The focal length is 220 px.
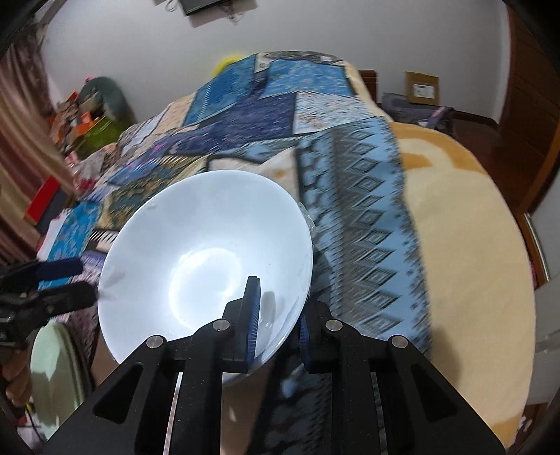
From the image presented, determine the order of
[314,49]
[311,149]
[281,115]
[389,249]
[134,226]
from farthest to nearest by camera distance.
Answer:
[314,49] → [281,115] → [311,149] → [134,226] → [389,249]

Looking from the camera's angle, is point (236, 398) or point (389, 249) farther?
point (389, 249)

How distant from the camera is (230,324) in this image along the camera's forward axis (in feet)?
0.26

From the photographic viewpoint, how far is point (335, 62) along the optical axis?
0.44 meters

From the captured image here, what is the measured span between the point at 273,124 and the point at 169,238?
25.2cm

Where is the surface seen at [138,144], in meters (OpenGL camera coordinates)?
(-0.424, 0.276, -0.540)

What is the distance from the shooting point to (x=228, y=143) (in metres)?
0.32

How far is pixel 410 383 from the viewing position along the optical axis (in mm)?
44

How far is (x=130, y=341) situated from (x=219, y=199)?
0.12m

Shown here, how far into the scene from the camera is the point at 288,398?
3.67 inches

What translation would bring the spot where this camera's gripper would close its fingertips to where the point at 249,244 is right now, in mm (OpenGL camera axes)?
(-18, 28, -24)

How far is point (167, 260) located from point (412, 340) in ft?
0.60

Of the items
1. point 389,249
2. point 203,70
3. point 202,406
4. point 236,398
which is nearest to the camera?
point 202,406

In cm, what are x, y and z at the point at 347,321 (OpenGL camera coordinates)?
(4.3, -5.2, -11.4)

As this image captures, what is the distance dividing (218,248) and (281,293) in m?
0.07

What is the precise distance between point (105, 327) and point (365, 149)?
0.23 m

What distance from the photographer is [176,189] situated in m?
0.16

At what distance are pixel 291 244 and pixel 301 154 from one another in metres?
0.09

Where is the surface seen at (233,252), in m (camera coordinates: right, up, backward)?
(-0.030, -0.014, -0.159)

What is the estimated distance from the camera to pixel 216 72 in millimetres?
1094

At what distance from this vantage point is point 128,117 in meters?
1.28

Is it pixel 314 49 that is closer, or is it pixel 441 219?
pixel 441 219

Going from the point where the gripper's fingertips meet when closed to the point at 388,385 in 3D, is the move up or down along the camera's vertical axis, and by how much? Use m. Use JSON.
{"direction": "down", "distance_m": 0.017}

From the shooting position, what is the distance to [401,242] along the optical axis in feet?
0.38

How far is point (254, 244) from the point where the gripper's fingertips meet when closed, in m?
0.04

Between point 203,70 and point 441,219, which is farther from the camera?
point 203,70

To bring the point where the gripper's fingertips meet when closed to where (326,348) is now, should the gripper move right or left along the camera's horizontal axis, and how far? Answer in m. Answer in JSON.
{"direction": "right", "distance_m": 0.018}
